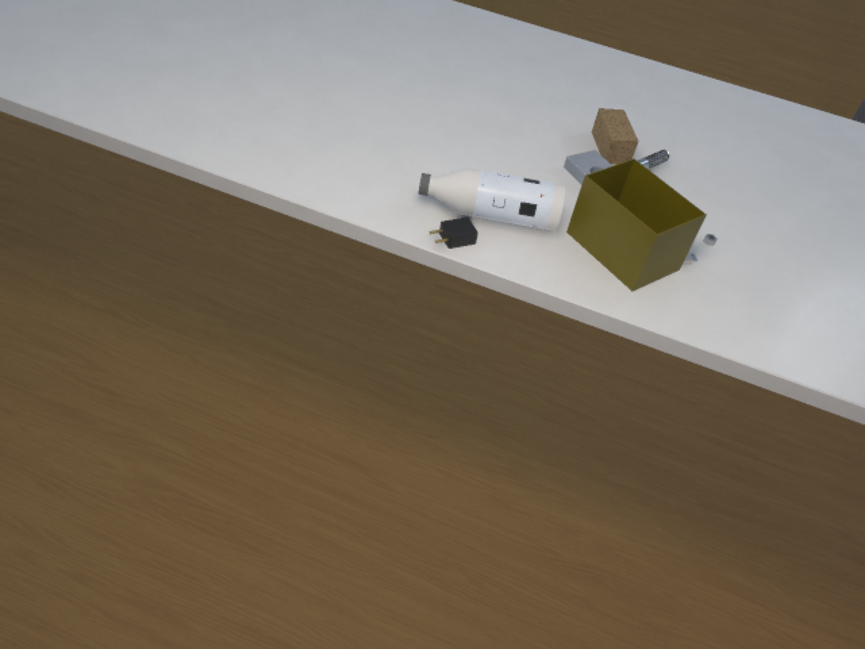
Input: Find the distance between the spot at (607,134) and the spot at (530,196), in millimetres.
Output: ~256 mm
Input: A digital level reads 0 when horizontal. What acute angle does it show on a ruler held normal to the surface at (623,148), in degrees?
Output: ~1°
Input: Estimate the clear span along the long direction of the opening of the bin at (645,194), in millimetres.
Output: ~132 mm
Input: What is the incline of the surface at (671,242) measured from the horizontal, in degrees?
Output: ~90°
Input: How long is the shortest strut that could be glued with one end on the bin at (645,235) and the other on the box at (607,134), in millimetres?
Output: ~128 mm
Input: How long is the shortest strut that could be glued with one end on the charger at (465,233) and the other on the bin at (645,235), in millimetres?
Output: ~141 mm
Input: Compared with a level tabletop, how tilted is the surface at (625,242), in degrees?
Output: ~90°
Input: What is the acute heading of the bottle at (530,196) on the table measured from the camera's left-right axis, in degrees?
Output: ~7°
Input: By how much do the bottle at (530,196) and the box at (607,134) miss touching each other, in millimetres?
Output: ~169 mm
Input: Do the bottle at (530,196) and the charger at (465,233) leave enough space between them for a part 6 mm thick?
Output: Yes
